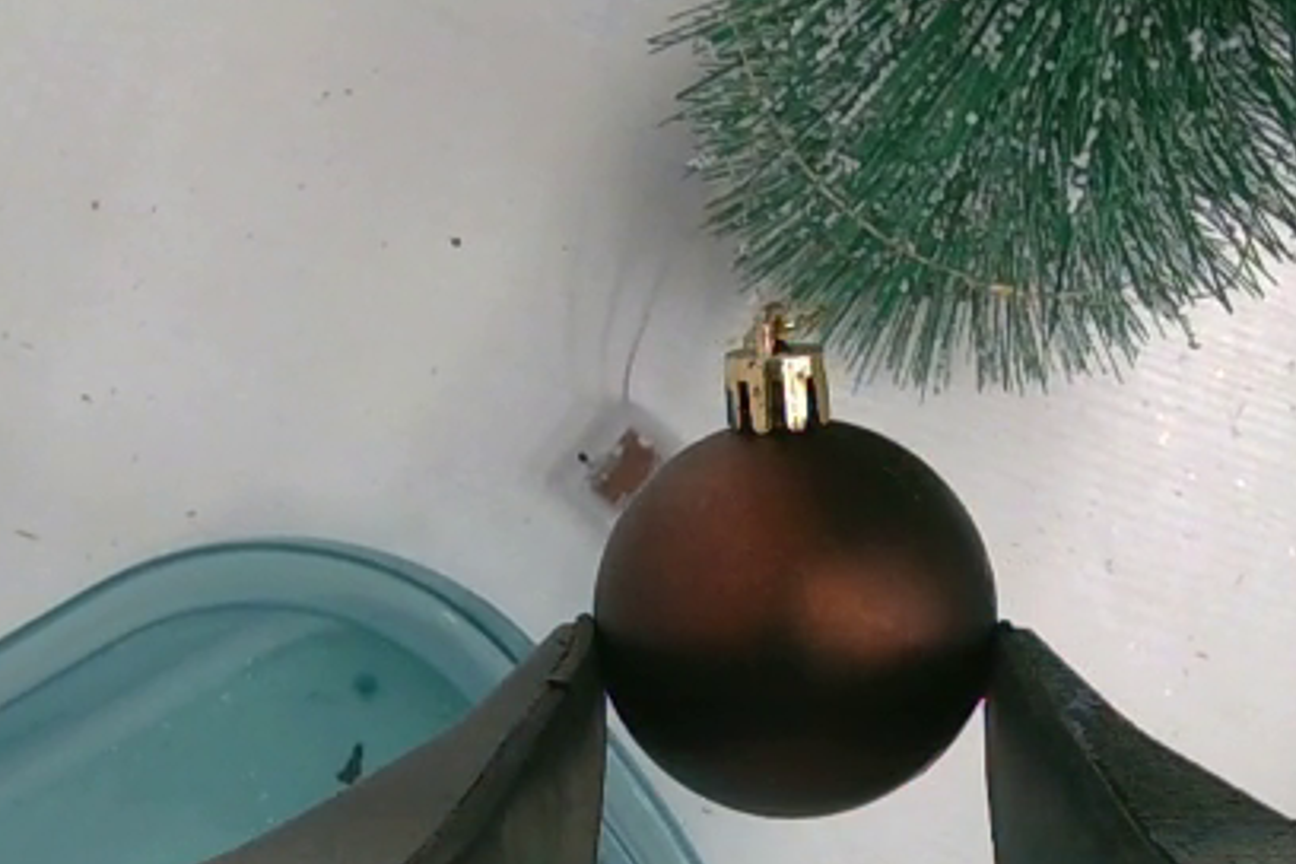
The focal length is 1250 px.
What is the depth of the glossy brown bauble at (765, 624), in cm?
14.1
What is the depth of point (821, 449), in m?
0.137
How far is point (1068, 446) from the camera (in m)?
0.389
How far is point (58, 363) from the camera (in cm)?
35.8
